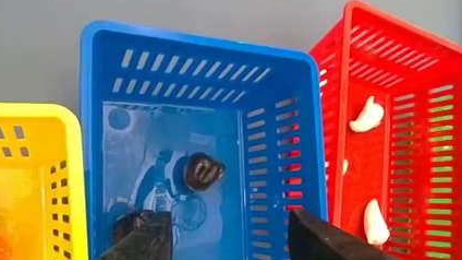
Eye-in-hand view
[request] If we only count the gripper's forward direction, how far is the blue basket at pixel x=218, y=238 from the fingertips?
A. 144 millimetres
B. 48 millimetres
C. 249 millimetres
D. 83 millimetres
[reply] D. 83 millimetres
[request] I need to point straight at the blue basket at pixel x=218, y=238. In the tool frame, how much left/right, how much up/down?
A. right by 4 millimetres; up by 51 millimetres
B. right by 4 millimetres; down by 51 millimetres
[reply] B. right by 4 millimetres; down by 51 millimetres
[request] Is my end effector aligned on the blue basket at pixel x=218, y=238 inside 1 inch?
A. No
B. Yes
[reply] A. No
